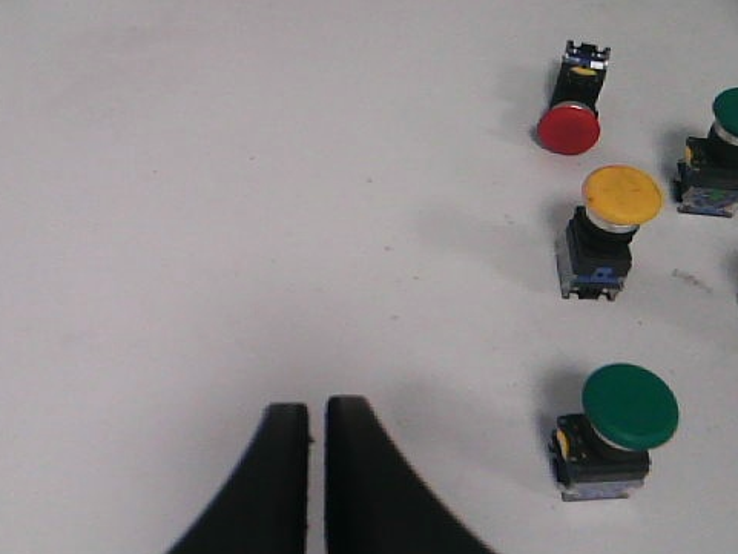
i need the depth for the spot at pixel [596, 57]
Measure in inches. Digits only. 19.3
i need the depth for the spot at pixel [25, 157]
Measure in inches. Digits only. 18.8
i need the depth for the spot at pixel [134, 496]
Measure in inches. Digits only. 14.0
